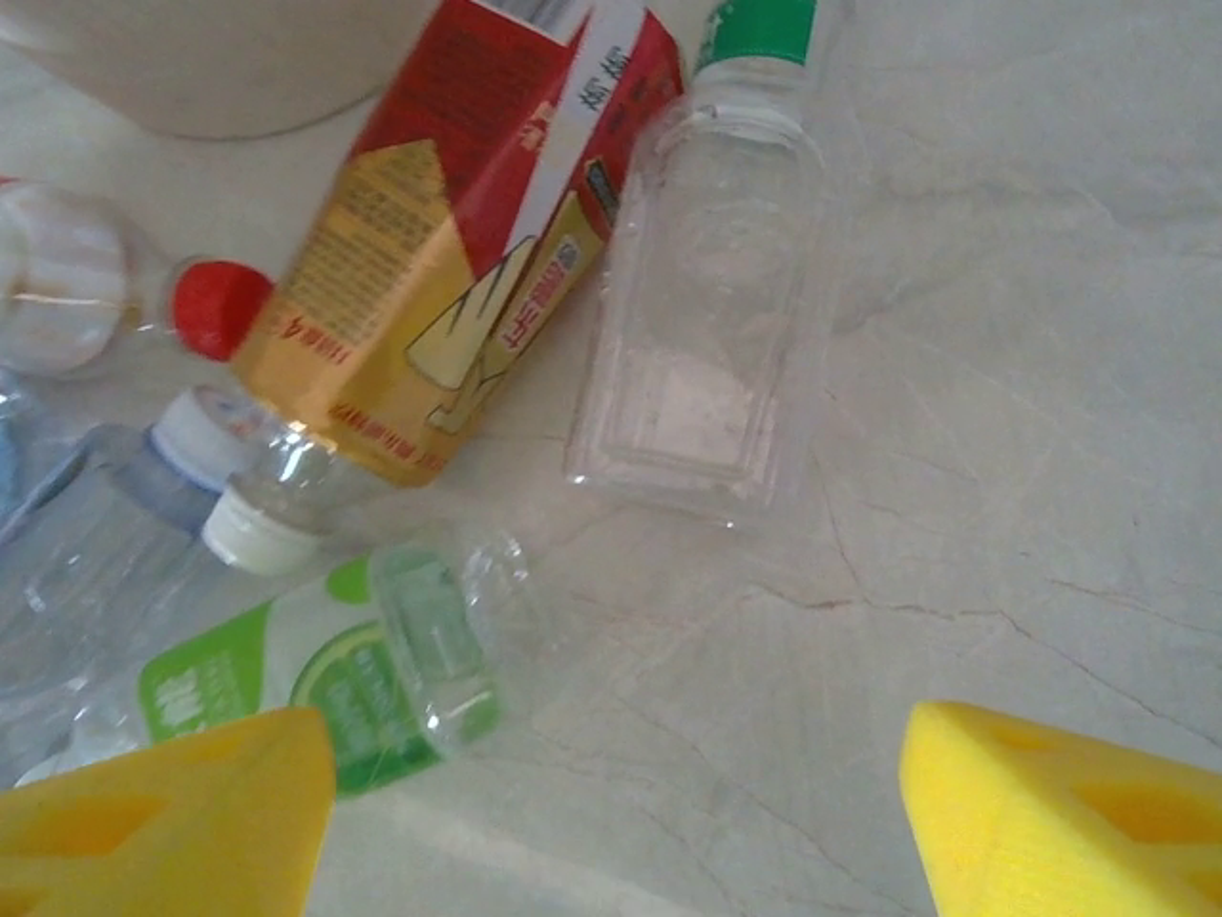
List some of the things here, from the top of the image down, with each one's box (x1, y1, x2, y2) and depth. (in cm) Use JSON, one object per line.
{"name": "clear plastic bottle", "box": [565, 0, 819, 525], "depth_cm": 17.5}
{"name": "red and gold carton", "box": [233, 0, 682, 485], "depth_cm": 18.0}
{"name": "white round container", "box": [0, 0, 437, 138], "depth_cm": 22.8}
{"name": "bottle with red cap", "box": [0, 180, 271, 378], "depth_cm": 25.5}
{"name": "clear plastic bottle", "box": [0, 386, 262, 726], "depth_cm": 21.7}
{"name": "clear plastic bottle", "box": [202, 418, 391, 577], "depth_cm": 20.8}
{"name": "clear plastic bottle", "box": [23, 523, 548, 795], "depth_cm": 18.2}

